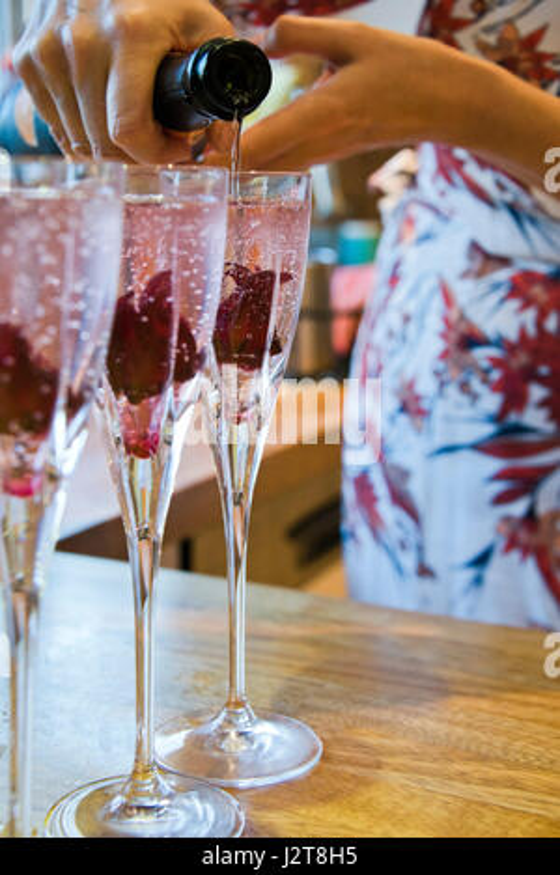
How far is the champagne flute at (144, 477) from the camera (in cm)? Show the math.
Endpoints: (144, 169), (144, 836)
Real size ≈ 28.5 cm
Size in the image = 836 − 169 = 667 px
Focal length ≈ 1010 px
Depth = focal length × real size ÷ size in the image = 1010 × 28.5 ÷ 667 = 43.2 cm
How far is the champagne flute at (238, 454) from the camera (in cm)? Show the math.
Endpoints: (242, 172), (242, 790)
Real size ≈ 31.4 cm
Size in the image = 790 − 172 = 618 px
Depth = focal length × real size ÷ size in the image = 1010 × 31.4 ÷ 618 = 51.3 cm
